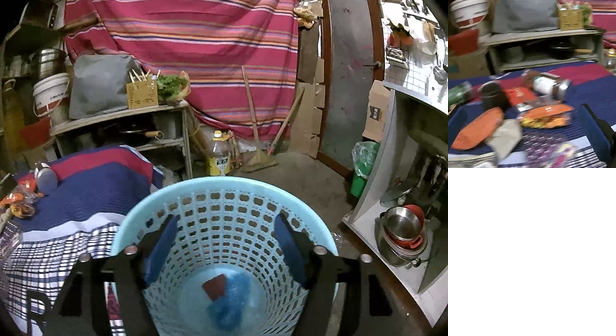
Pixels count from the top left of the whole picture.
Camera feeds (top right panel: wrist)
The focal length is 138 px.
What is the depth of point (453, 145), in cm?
23.9
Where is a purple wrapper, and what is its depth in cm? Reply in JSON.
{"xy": [556, 160], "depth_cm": 19.1}
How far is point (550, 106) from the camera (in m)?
0.251
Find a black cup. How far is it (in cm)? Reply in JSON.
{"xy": [493, 96], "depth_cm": 30.2}
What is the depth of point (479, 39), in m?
0.973
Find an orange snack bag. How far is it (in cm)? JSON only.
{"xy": [547, 115], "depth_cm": 24.2}
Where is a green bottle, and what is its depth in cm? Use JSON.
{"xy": [454, 96], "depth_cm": 36.3}
